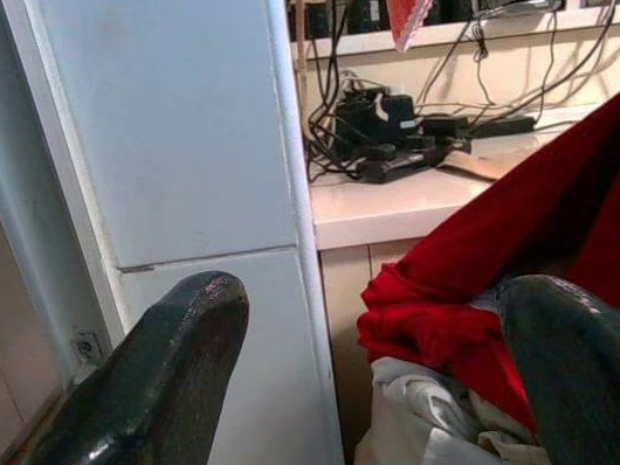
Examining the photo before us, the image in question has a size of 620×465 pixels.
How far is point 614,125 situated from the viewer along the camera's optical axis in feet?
0.961

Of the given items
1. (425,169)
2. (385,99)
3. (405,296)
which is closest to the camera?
(405,296)

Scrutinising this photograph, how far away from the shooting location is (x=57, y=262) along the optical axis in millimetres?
299

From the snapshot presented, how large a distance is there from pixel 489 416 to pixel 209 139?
241 mm

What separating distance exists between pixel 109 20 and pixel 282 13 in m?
0.097

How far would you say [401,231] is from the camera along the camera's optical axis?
560 millimetres

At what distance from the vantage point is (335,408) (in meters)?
0.372

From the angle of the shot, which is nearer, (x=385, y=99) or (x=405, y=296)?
(x=405, y=296)

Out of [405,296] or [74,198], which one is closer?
[74,198]

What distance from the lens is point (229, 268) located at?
1.042 feet

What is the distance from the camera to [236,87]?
0.284m

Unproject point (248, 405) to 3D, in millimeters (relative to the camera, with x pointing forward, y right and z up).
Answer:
(356, -47, -134)

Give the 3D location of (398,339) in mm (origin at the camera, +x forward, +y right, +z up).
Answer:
(348, 67, -82)

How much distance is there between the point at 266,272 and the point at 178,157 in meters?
0.094

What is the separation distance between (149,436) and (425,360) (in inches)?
11.15

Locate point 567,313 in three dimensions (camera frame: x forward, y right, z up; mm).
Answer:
(74, 42, -13)

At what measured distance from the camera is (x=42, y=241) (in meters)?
0.294

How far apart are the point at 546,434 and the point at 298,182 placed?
241 millimetres

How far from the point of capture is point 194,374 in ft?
0.233

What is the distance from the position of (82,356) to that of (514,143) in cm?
83.3

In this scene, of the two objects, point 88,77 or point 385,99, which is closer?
point 88,77

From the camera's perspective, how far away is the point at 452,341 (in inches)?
11.66

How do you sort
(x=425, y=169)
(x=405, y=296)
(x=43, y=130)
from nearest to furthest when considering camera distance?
(x=43, y=130)
(x=405, y=296)
(x=425, y=169)
